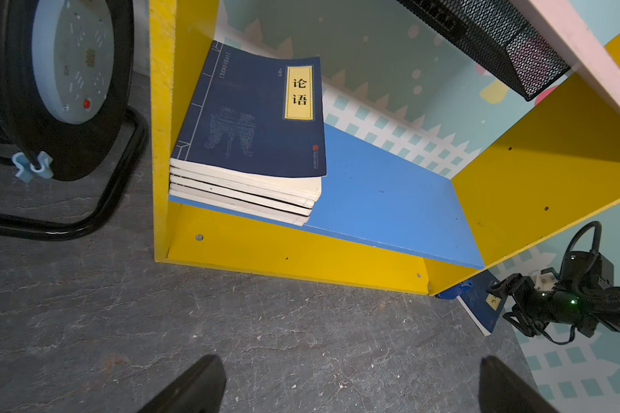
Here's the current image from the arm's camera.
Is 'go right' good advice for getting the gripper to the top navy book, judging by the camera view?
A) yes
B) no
B
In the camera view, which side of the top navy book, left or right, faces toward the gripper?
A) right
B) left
A
